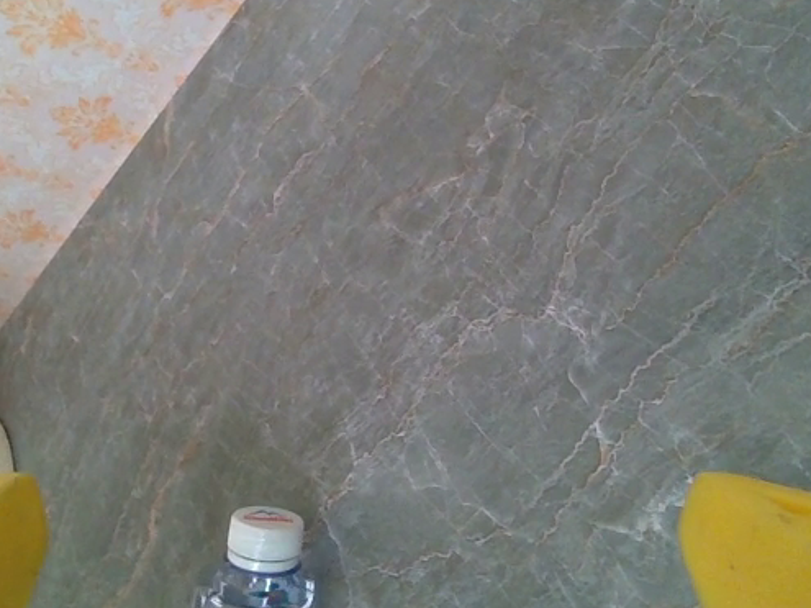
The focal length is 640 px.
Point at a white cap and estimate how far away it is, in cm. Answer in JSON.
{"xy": [264, 541], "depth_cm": 26.9}
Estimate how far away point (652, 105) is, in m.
0.222
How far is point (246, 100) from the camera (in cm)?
40.2
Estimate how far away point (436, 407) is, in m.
0.263
